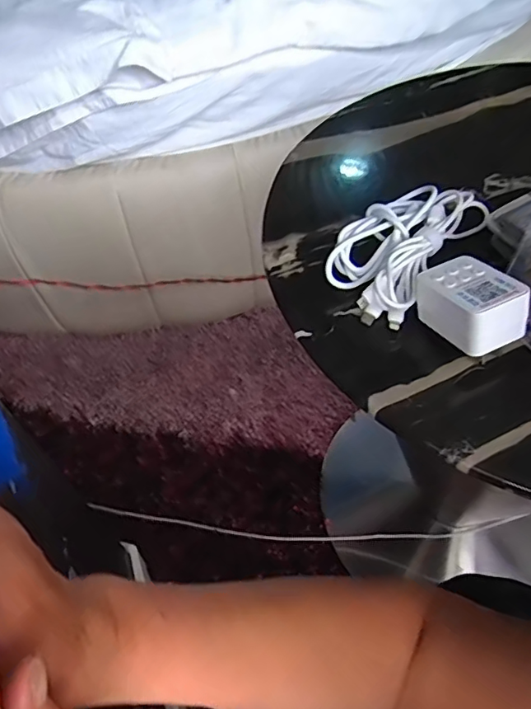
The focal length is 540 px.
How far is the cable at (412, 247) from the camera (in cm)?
39.2
